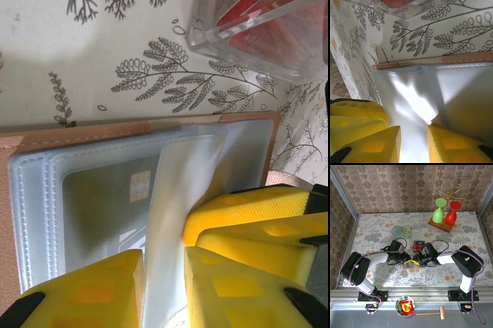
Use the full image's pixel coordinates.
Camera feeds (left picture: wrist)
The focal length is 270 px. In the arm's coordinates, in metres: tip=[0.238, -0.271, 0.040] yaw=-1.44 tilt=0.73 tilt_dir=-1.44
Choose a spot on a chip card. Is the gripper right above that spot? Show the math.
Chip card: pixel (133, 186)
Spot straight below the gripper: (127, 230)
Offset right in the image ~ 0.004 m
Offset up in the image ~ 0.019 m
Image right, in the arm's axes = (cos(yaw), sin(yaw)) = (cos(-1.44), sin(-1.44)) = (0.130, -0.991)
Image up, in the arm's axes = (-sin(yaw), cos(yaw)) = (0.991, 0.130)
Move = offset right * image right + offset up * image up = 0.004 * (0.130, -0.991) + 0.019 * (0.991, 0.130) = (0.019, -0.001) m
Goal = tip + move = (0.238, -0.271) + (0.019, -0.001) = (0.257, -0.272) m
Length of the move = sqrt(0.019**2 + (-0.001)**2) = 0.019 m
Lined up (within 0.02 m)? 0.019 < 0.02, so yes
